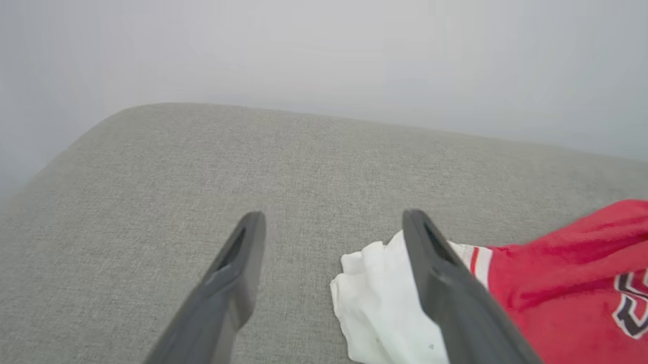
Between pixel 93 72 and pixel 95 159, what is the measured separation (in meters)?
0.28

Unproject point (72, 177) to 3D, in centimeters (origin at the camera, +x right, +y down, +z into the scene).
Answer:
(-24.5, -0.4, 33.7)

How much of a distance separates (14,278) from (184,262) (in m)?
0.12

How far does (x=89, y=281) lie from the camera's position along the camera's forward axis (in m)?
0.25

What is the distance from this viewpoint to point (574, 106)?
573 millimetres

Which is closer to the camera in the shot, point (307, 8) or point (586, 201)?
point (586, 201)

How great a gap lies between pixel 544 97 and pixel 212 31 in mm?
551

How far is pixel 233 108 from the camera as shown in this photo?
0.44 meters

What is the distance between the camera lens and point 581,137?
0.61 meters

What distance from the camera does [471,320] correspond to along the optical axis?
0.06m

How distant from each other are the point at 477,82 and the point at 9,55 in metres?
0.75

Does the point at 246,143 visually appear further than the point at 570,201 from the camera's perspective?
Yes

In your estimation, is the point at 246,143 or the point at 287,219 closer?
the point at 287,219

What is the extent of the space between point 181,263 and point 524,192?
294 millimetres

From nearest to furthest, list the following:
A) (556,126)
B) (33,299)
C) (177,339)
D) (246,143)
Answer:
(177,339)
(33,299)
(246,143)
(556,126)

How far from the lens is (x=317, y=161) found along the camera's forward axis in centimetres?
34.6

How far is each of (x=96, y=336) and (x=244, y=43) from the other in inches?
16.85

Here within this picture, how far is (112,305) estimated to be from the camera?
232 millimetres

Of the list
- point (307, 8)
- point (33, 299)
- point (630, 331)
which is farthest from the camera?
point (307, 8)

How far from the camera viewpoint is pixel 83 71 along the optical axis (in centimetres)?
54.8

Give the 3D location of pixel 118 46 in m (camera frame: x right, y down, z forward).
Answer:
(-0.314, -0.207, 0.521)

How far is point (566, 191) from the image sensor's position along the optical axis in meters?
0.31

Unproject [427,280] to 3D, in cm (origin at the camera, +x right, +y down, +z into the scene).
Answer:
(2.4, 2.2, 7.9)
